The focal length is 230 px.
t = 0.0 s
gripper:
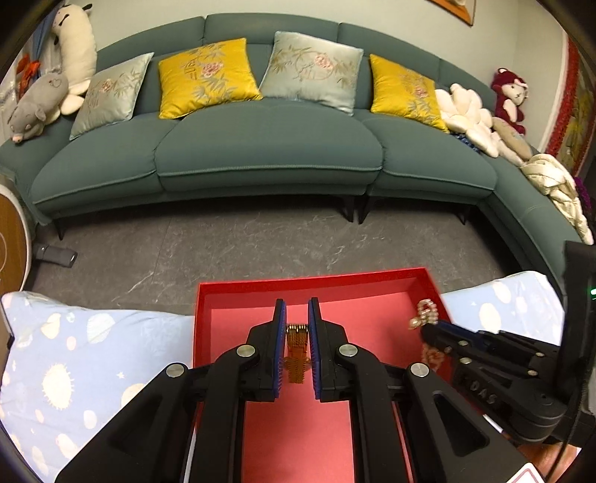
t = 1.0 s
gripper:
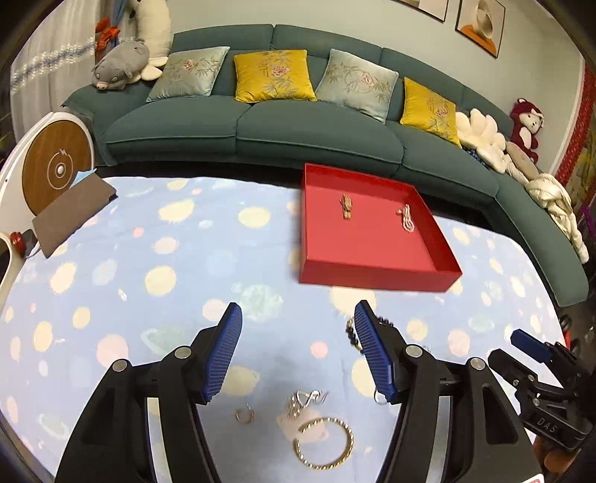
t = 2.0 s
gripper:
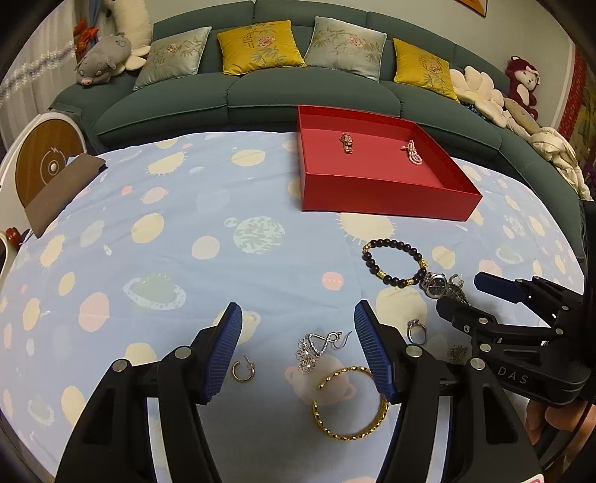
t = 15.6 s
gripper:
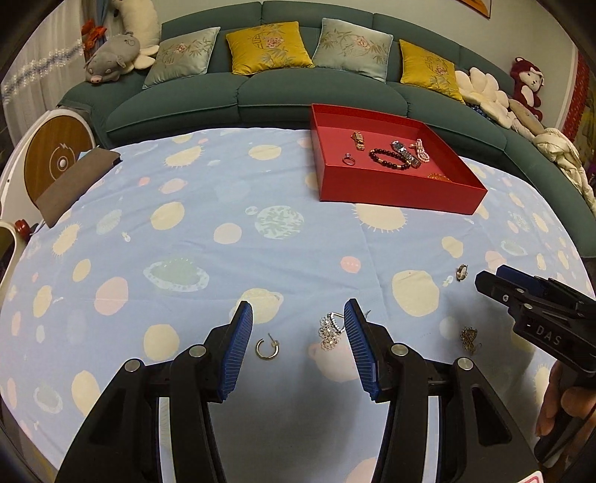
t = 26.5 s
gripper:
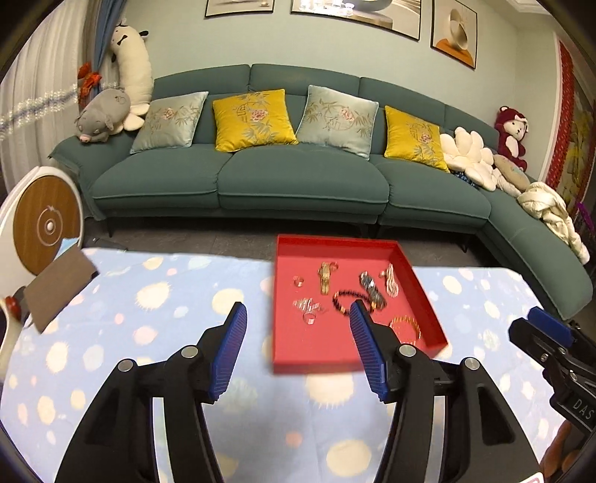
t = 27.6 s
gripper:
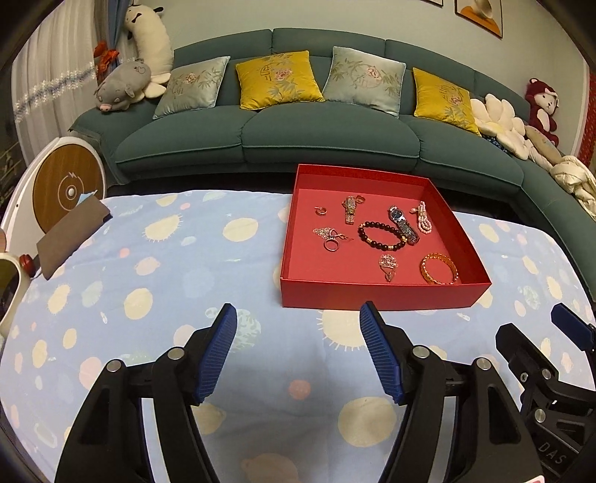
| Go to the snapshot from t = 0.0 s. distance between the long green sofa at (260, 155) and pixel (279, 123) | 159 millimetres |
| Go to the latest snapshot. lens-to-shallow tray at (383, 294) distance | 207 millimetres |
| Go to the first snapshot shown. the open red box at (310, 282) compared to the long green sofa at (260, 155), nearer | the open red box |
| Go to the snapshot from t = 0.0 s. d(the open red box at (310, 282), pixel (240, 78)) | 926 millimetres |
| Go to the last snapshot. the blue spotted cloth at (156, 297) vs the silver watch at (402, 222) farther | the silver watch |
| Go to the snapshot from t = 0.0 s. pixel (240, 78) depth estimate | 727 millimetres |
